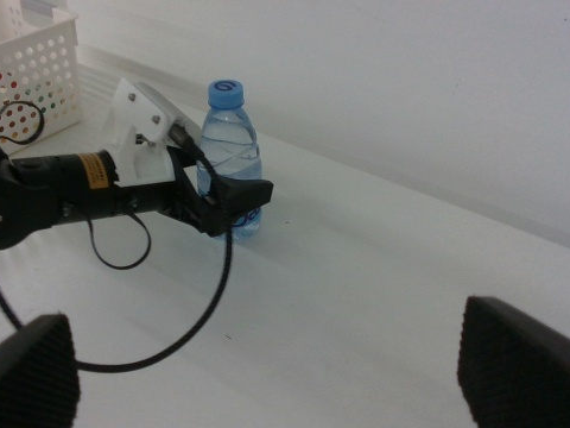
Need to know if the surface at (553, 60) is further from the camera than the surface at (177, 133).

yes

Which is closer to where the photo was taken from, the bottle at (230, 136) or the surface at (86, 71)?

the bottle at (230, 136)

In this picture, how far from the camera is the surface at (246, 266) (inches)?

21.0 inches

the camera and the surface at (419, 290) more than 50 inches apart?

no

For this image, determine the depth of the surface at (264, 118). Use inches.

31.1 inches

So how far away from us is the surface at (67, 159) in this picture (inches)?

15.8 inches

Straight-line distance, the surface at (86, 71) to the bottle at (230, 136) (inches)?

20.0 inches

